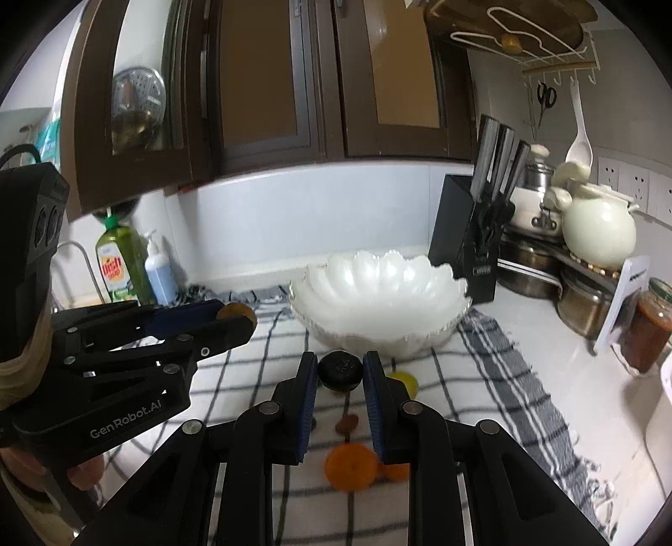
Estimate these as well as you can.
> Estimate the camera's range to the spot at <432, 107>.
Roughly 51.0 centimeters from the viewpoint.
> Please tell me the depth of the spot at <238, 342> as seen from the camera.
Around 13.9 centimeters.
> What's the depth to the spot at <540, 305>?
Its depth is about 41.3 centimeters.
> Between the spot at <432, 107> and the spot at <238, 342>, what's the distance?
My estimate is 68.3 centimeters.
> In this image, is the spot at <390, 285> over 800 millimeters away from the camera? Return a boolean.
False
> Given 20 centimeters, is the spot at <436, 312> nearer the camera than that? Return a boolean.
False
